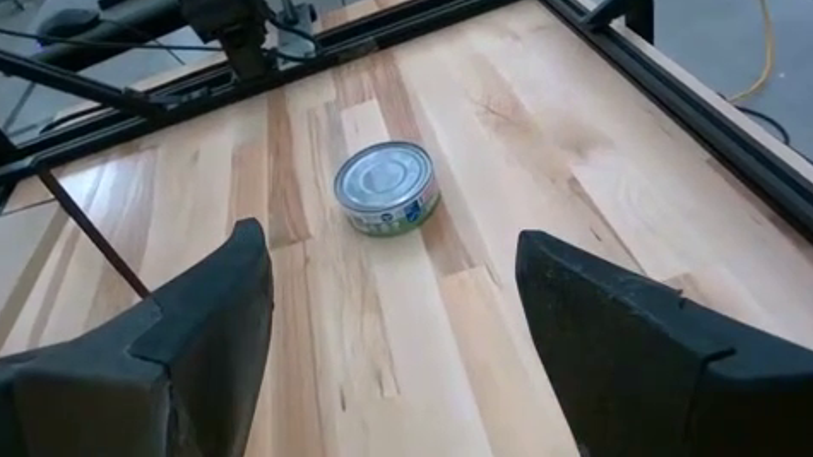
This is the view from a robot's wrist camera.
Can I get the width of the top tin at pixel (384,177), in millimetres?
85 millimetres.
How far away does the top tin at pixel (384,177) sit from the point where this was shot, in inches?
18.4 inches.
